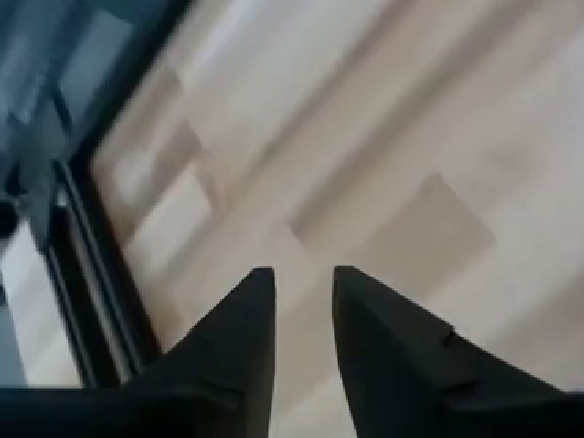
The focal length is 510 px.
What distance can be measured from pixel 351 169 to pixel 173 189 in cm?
14.6

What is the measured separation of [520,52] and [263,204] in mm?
156

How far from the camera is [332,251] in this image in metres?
0.278

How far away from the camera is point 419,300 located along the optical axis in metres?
0.246

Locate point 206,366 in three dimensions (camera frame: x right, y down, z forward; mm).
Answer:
(-11, 19, 64)

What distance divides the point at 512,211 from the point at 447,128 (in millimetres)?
50

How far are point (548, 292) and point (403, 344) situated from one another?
0.553ft

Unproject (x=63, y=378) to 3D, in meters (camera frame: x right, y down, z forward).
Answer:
(-0.181, 0.126, 0.389)

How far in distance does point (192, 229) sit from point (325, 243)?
10.7cm

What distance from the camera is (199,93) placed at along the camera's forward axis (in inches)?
14.20

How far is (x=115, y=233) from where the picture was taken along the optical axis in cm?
39.9

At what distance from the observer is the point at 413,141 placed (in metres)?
0.259

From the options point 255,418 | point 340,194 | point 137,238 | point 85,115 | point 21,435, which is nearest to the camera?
point 21,435

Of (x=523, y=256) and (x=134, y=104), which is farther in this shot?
(x=134, y=104)

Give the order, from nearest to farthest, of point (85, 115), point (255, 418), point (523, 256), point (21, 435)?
1. point (21, 435)
2. point (255, 418)
3. point (523, 256)
4. point (85, 115)

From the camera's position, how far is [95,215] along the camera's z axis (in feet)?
1.321

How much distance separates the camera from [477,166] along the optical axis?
0.238m

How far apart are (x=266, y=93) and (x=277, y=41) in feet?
0.111

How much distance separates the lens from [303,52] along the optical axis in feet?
1.011

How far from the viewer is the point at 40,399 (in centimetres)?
3.6

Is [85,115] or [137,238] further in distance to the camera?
[85,115]

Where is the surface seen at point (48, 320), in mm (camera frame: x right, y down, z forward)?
(-207, 86, 415)

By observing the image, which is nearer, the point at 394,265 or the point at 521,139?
the point at 521,139
